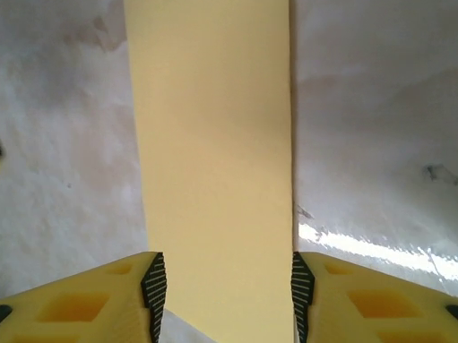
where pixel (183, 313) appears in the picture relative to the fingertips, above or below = below
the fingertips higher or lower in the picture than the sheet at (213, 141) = lower
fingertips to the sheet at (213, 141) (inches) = 2.8
